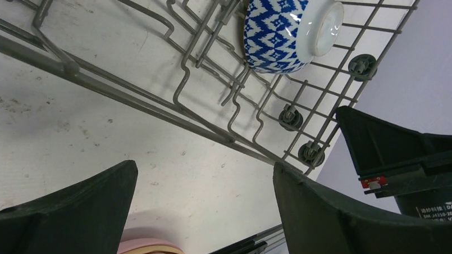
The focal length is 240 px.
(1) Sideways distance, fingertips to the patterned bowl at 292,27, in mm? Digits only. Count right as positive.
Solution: +73
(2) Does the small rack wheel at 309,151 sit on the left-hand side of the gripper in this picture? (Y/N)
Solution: N
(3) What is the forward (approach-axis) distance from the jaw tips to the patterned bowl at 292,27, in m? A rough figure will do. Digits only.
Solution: 0.13
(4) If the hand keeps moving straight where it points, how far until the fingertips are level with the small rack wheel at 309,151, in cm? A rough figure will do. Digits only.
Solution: 9
